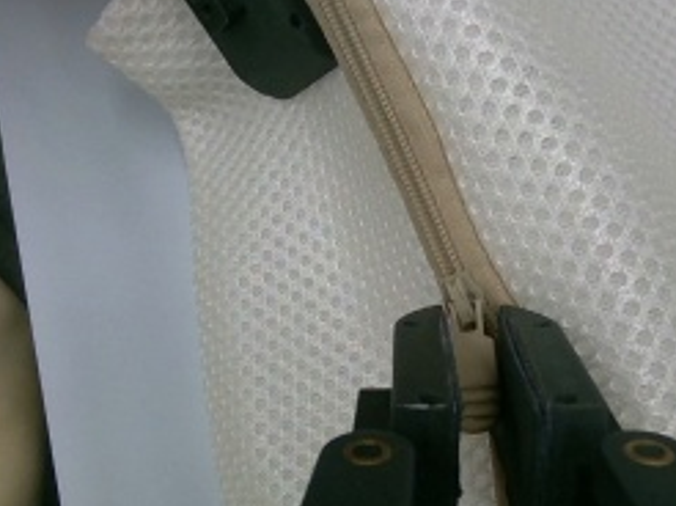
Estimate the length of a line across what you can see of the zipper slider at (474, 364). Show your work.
Actual span ≈ 2.6 cm
Opposite edges: (462, 272), (484, 430)
Apparent span = √((484 − 462)² + (430 − 272)²) = 160 px
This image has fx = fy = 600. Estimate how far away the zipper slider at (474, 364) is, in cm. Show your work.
Distance = focal length × actual span ÷ apparent span = 600 × 2.6 ÷ 160 = 9.8 cm
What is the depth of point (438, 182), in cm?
10.0
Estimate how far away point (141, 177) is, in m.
0.163
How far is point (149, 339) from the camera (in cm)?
15.3
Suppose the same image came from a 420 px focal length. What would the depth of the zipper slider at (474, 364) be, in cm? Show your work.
Distance = focal length × actual span ÷ apparent span = 420 × 2.6 ÷ 160 = 6.8 cm
